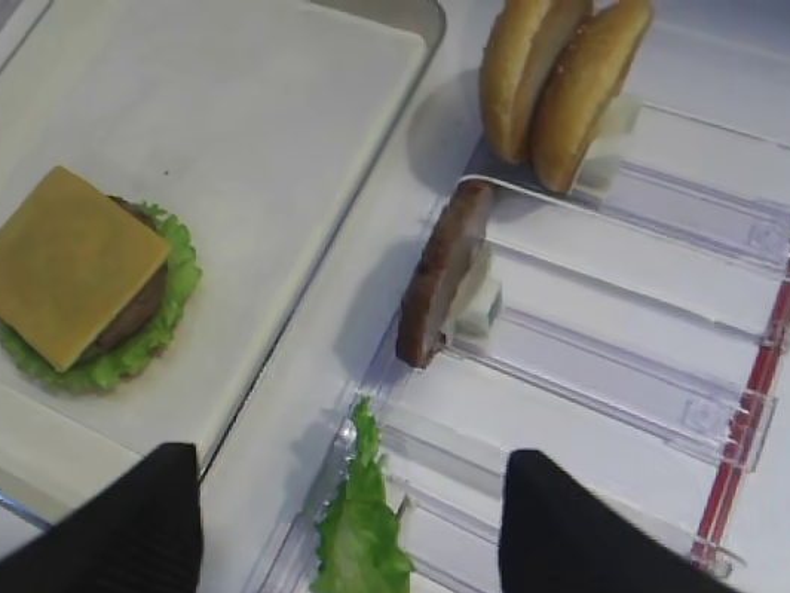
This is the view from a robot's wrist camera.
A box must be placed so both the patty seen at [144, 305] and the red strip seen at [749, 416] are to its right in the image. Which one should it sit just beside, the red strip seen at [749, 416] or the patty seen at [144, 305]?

the patty

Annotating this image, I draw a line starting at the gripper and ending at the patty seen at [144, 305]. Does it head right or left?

left

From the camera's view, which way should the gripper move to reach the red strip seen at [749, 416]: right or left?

right

